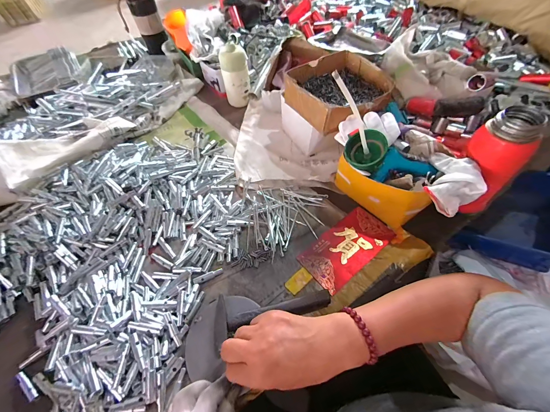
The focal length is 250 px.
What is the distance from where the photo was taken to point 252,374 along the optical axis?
25.8cm

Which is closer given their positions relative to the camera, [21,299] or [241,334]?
[241,334]

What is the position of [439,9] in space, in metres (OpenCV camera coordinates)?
(0.563, -0.672, 0.840)

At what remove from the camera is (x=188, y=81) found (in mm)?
704

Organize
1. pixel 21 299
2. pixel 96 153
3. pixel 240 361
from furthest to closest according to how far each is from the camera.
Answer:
pixel 96 153 > pixel 21 299 > pixel 240 361

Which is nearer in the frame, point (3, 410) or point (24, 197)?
point (3, 410)

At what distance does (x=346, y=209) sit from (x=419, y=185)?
0.137m

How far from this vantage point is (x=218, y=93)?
2.395ft

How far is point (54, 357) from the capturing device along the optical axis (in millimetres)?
350

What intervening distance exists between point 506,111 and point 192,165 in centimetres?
55.5

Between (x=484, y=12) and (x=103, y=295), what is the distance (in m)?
1.298

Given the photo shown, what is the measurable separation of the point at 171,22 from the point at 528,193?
132.8 centimetres

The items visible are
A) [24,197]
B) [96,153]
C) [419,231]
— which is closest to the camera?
[24,197]

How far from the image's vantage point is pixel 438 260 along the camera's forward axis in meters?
0.912

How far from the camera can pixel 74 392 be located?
1.025ft

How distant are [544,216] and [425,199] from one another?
84.5 centimetres

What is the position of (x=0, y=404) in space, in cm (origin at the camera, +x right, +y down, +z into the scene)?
(-36.8, 26.7, 33.0)

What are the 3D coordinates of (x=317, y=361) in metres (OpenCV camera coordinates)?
(0.046, 0.167, 0.264)

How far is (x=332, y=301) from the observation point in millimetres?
387

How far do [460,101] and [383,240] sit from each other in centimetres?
32.9

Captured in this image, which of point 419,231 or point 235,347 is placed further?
point 419,231

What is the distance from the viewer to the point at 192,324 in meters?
0.372

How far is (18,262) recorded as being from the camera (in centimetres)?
43.1
